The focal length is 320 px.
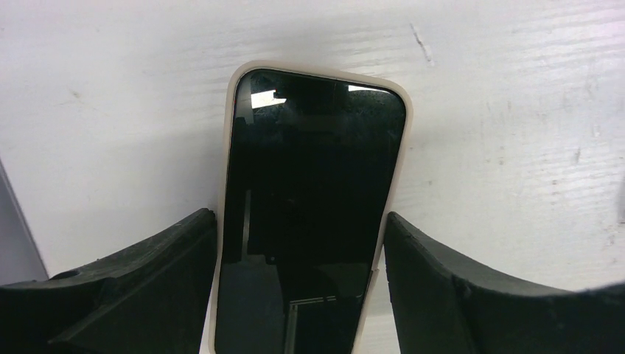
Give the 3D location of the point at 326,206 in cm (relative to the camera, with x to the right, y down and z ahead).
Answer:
(0.7, 1.1, 13.8)

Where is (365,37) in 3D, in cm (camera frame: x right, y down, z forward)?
(2.3, -6.0, 13.2)

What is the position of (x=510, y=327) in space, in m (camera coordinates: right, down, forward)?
(0.019, 0.014, 0.030)

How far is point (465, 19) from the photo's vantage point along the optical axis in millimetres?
131

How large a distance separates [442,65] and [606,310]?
124 millimetres

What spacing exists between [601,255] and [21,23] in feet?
0.95

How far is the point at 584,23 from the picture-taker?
0.430 ft

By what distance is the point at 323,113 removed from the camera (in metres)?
0.13

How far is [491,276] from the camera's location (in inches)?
3.04

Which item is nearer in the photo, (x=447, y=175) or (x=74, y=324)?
(x=74, y=324)

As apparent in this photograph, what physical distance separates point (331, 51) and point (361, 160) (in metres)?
0.05

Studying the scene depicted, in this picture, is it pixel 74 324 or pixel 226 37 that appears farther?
pixel 226 37

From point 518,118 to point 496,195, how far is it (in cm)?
3.6

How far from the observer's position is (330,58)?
135mm

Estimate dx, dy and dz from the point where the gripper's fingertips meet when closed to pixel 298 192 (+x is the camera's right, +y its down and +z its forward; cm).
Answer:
(0.0, -1.2, -1.4)

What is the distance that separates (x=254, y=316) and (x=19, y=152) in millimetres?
132

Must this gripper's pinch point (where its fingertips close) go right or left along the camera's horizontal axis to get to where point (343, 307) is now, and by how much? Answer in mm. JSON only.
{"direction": "right", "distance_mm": 21}

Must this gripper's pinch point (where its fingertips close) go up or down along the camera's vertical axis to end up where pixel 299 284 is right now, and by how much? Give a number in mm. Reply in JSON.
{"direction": "down", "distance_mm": 31}

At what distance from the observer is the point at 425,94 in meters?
0.14

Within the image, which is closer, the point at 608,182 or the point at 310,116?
the point at 310,116

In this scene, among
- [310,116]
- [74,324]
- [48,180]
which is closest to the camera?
[74,324]

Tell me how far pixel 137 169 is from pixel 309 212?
0.272ft

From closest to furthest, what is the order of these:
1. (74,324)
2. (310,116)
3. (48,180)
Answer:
(74,324) → (310,116) → (48,180)

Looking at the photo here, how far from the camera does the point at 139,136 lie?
143 millimetres

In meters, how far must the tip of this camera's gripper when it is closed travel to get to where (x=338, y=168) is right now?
0.03

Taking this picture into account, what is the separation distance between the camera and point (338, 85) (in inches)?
4.95

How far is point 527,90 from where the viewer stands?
138 millimetres
